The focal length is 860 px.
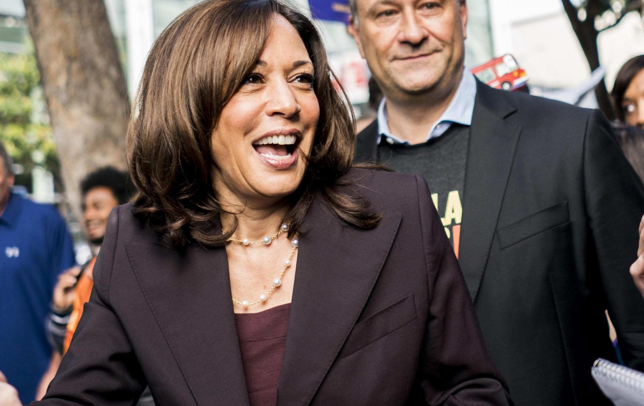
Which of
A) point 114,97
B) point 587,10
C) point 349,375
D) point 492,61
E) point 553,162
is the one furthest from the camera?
point 587,10

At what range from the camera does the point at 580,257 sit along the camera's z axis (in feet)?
8.92

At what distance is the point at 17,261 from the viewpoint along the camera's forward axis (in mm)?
5666

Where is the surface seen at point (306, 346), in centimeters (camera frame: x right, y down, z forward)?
(-4, 34, 206)

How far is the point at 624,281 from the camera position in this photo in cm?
269

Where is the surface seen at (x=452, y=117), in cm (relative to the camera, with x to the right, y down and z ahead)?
(45, -30, 304)

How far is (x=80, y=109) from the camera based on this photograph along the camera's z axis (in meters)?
5.78

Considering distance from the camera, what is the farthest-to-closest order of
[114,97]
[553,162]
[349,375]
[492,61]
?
[114,97] → [492,61] → [553,162] → [349,375]

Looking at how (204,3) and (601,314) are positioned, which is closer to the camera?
(204,3)

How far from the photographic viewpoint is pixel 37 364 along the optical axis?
5.51 m

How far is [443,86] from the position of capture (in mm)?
3037

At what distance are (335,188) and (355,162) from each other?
570 millimetres

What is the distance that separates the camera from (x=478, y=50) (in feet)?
161

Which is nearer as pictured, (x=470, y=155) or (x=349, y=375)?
(x=349, y=375)

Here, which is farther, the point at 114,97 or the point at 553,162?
the point at 114,97

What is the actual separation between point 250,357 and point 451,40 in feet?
4.86

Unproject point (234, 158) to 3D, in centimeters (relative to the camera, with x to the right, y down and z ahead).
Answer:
(-24, -12, 232)

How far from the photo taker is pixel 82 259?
651cm

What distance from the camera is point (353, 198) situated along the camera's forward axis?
7.59 feet

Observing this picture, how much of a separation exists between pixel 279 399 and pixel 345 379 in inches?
6.3

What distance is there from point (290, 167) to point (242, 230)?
224 millimetres

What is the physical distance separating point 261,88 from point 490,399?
963mm

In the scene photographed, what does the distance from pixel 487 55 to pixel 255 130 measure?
50352 mm
